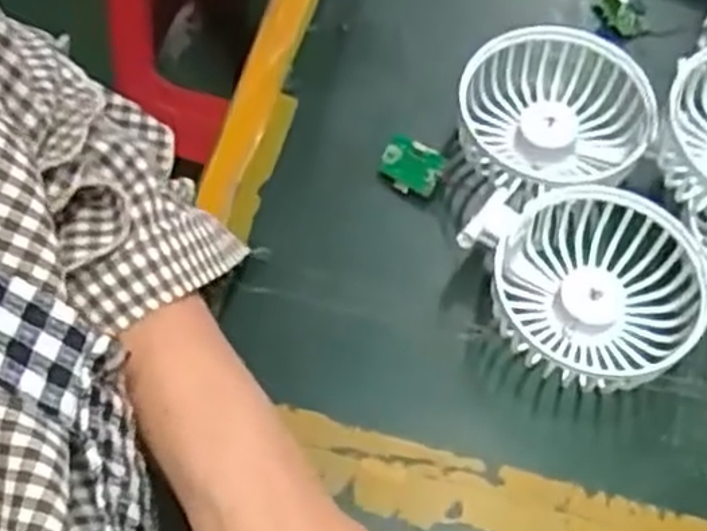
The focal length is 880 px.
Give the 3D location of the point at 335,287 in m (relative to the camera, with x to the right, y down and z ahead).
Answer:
(-0.008, 0.011, 0.393)

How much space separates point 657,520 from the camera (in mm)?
343

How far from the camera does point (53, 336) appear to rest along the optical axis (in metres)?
0.236

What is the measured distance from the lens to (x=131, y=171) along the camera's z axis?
326mm

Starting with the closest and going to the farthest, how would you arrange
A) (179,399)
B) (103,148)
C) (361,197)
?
(179,399), (103,148), (361,197)

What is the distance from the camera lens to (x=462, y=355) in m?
0.387

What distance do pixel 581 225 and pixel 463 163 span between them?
65 millimetres

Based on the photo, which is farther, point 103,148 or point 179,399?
point 103,148

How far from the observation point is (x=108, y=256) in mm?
311

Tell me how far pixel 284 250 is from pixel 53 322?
180 millimetres

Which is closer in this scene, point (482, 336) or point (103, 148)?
point (103, 148)

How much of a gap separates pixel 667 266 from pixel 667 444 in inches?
3.15

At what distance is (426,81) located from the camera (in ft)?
1.497

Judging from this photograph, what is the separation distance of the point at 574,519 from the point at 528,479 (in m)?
0.024

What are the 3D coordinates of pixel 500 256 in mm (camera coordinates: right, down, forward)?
(62, -3, 372)

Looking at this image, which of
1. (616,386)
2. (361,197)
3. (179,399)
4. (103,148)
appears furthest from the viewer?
(361,197)

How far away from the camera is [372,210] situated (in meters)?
0.424

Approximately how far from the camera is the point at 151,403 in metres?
0.290

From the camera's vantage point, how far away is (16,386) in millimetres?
225

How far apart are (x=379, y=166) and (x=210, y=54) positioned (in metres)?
1.165

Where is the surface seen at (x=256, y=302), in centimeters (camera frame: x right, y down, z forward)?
(-4.4, 1.7, 39.6)

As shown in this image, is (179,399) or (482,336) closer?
(179,399)

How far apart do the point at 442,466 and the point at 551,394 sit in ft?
0.204
